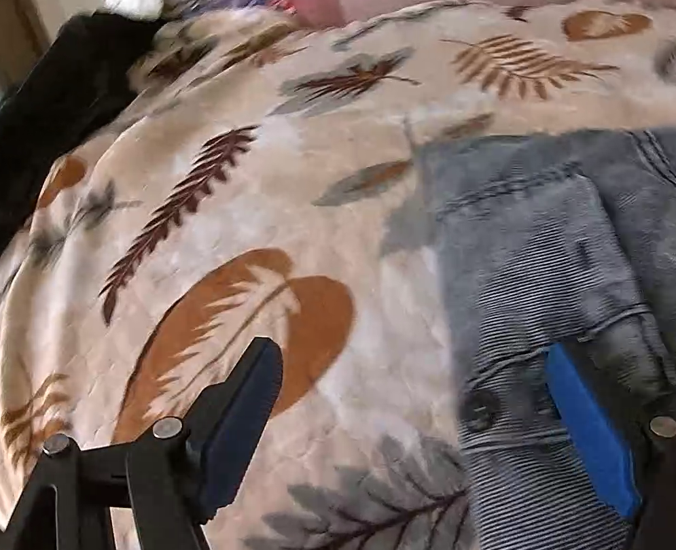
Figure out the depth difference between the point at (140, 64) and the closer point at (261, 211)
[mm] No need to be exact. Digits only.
337
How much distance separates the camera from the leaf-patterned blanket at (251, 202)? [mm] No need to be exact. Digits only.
300
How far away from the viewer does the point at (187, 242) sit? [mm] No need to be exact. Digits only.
290
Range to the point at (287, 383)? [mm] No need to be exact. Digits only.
199
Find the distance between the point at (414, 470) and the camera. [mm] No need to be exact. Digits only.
156
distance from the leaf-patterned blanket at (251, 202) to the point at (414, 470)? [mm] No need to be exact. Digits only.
216
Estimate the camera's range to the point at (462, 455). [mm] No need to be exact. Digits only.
154
